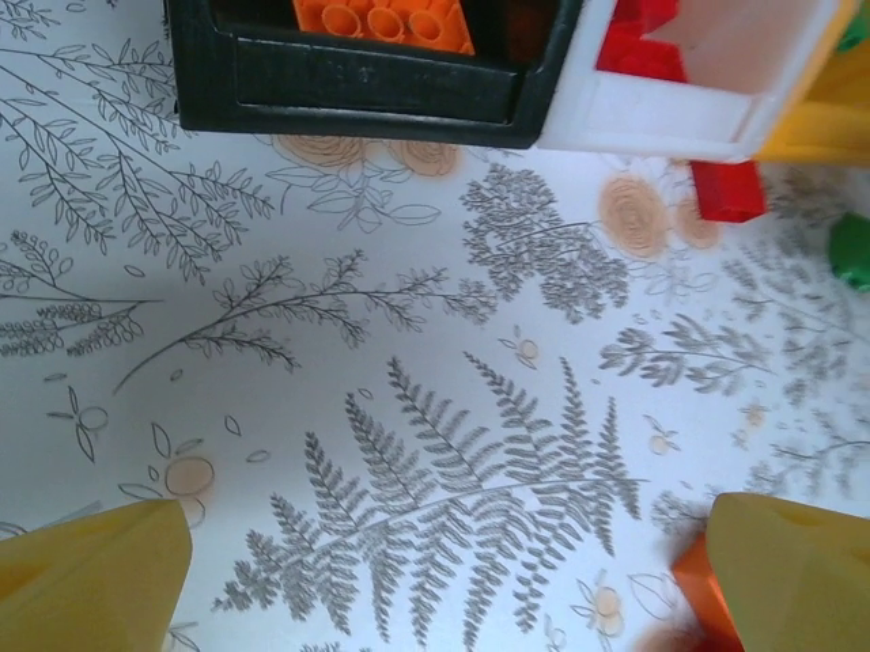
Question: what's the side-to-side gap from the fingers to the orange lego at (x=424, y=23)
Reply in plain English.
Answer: My estimate is 0.3 inches to the left.

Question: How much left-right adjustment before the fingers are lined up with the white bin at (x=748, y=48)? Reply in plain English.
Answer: It's 5.2 inches to the right.

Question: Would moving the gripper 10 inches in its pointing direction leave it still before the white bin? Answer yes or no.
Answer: No.

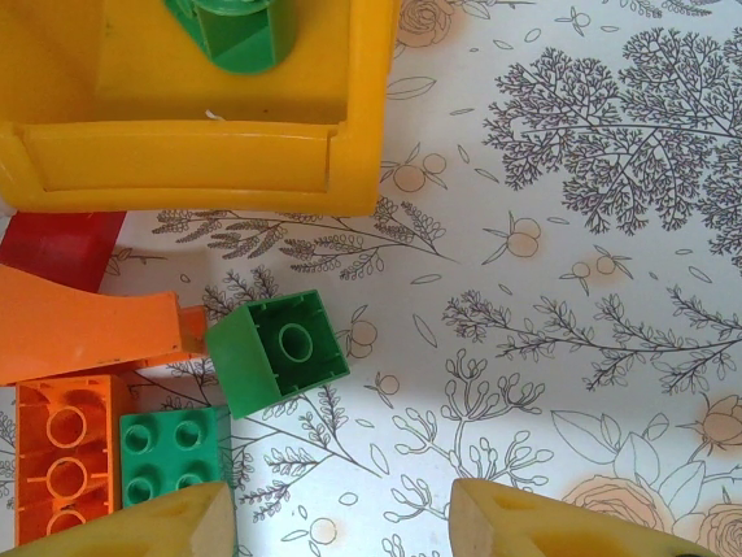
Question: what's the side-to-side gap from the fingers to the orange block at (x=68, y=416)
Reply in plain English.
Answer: My estimate is 3.5 inches to the left.

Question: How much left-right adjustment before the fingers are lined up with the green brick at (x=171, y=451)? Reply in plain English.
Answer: It's 2.1 inches to the left.

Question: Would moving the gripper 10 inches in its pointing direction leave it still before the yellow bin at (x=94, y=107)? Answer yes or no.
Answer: No.

